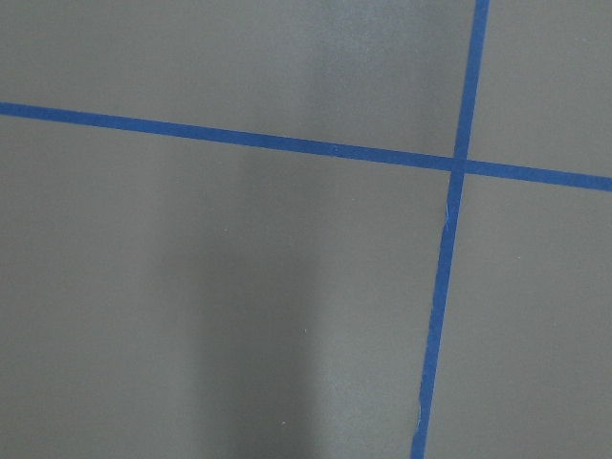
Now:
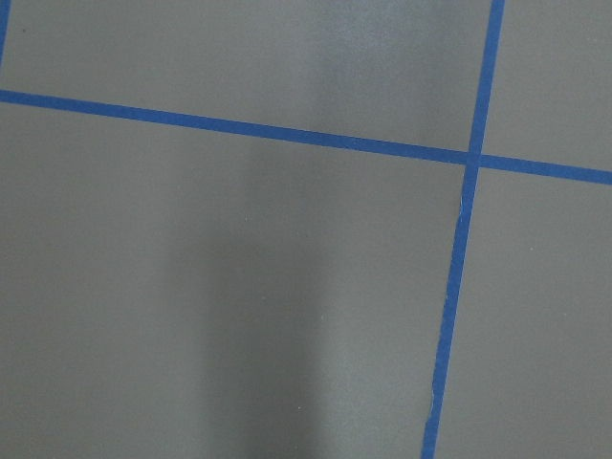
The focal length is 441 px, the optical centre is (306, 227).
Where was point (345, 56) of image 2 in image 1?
[325, 60]
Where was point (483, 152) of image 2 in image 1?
[468, 158]
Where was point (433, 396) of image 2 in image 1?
[420, 409]
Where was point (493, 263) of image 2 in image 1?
[481, 272]
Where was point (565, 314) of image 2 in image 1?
[555, 323]
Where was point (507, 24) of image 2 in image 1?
[492, 24]
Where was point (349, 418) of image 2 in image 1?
[335, 432]
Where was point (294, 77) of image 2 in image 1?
[272, 82]
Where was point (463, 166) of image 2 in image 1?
[448, 173]
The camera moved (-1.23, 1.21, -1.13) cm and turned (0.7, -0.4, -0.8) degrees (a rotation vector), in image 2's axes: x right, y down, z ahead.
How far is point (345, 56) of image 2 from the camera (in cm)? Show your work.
Same point in image 1: (325, 60)
Lens distortion: small
Without the rotation = (325, 60) rotated by (-0.7, 0.4, 0.8) degrees = (330, 66)
Parallax in x = 330 − 345 = -15 px
Pixels from centre = 330 − 306 = 24 px
Depth = (focal length × move right − pixels from centre × move ahead) ÷ parallax = (441 × (-1.23) − 24 × (-1.13)) ÷ (-15) = (-542.43 − (-27.12)) ÷ (-15) = -515.31 ÷ (-15) = 34.4 cm
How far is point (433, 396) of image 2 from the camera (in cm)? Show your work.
Same point in image 1: (420, 409)
Lens distortion: small
Without the rotation = (420, 409) rotated by (-0.7, 0.4, 0.8) degrees = (421, 417)
Parallax in y = 417 − 396 = 21 px
Pixels from centre = 417 − 227 = 190 px
Depth = (focal length × move down − pixels from centre × move ahead) ÷ parallax = (441 × 1.21 − 190 × (-1.13)) ÷ 21 = (533.61 − (-214.7)) ÷ 21 = 748.31 ÷ 21 = 35.6 cm
